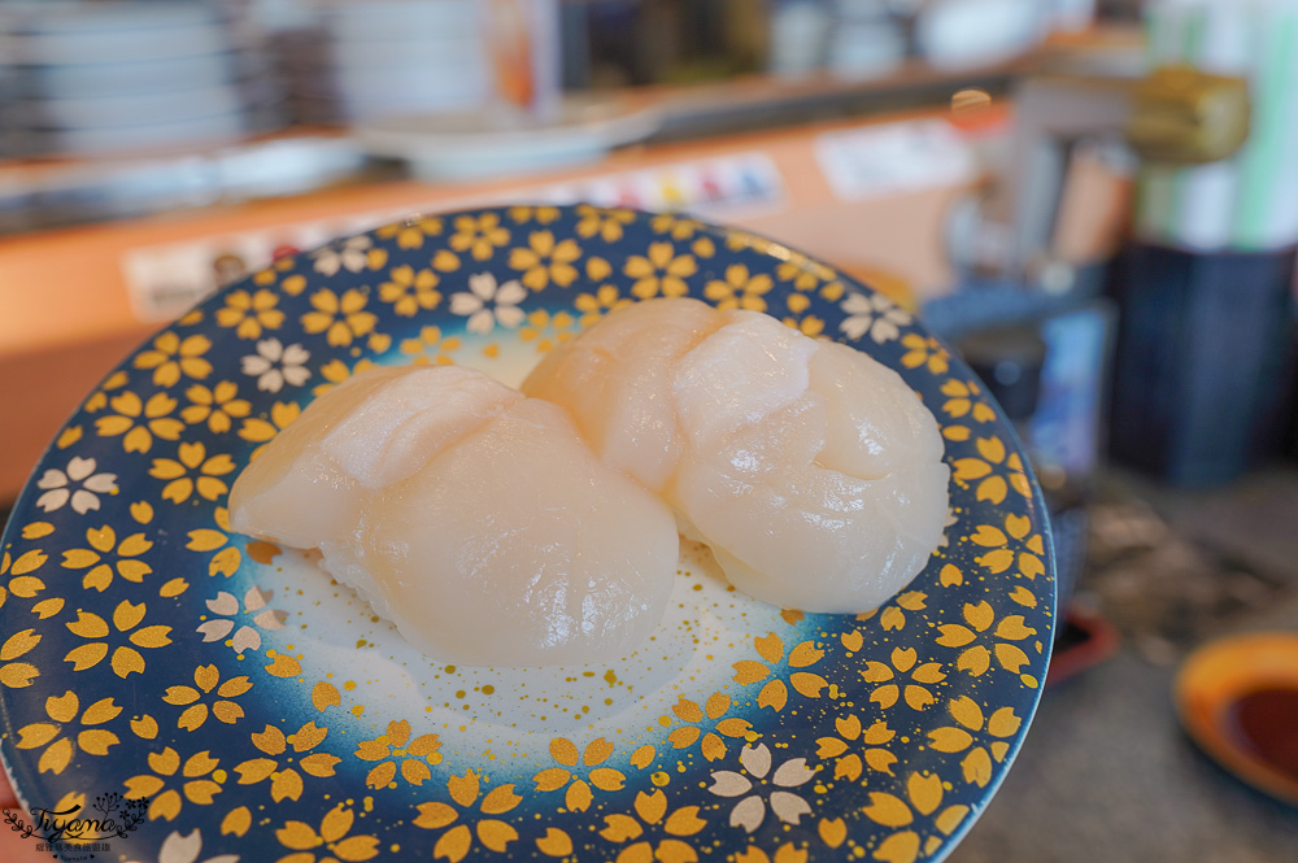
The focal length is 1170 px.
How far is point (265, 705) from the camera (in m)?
0.153
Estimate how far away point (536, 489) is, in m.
0.166
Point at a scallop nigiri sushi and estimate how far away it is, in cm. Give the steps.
Pixel: (467, 519)
Opposite edges: (269, 445), (666, 597)
Size in pixels = sqrt((666 - 269)**2 + (597 - 445)**2) = 425 px
Real size ~ 6.0 cm
Distance = focal length * real size / size in pixels = 1170 * 6.0 / 425 = 16.5 cm
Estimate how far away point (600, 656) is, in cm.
16.2
